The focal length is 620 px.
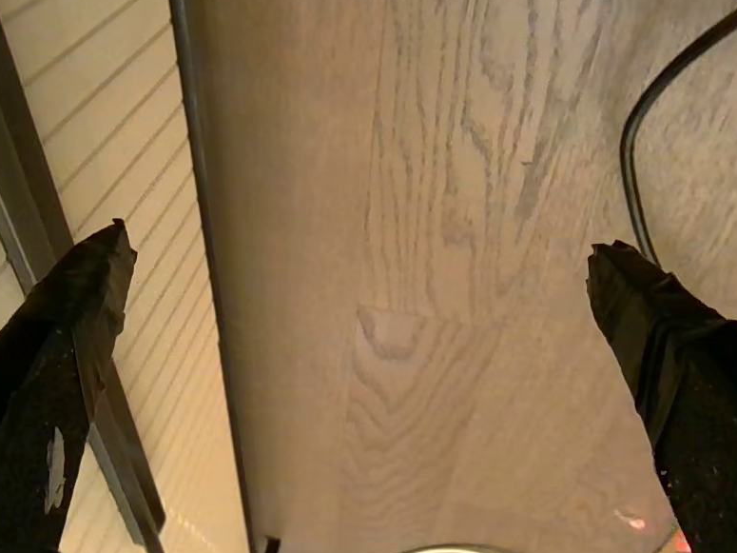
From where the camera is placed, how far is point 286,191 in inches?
19.10

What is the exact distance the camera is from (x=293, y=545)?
2.963ft

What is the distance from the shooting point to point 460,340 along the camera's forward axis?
0.559 metres

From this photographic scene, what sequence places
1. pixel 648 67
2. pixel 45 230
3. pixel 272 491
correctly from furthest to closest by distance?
pixel 272 491, pixel 648 67, pixel 45 230

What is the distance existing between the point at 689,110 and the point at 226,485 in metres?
0.446

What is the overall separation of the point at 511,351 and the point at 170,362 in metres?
0.315

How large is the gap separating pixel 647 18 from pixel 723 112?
79mm

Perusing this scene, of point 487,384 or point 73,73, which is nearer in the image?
point 73,73

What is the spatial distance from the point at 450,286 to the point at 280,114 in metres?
0.197

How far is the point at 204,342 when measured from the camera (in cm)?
41.4

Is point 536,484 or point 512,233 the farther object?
point 536,484

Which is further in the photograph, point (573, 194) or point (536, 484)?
point (536, 484)

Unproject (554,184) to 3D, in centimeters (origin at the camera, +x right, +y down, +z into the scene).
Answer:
(12.6, -6.4, 44.4)

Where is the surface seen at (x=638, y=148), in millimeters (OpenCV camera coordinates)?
(172, -82, 419)

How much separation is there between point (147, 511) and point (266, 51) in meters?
0.295

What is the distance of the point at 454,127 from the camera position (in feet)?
1.405

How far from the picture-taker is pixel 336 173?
0.467 metres

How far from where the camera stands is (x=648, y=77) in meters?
0.389

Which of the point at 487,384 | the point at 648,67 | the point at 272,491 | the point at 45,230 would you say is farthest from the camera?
the point at 272,491

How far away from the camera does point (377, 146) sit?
1.463 ft

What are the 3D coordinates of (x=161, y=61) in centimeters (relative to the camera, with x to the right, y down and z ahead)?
(-9.9, -10.3, 28.7)

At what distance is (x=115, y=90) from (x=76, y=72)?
0.029 m

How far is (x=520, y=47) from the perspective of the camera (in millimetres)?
388
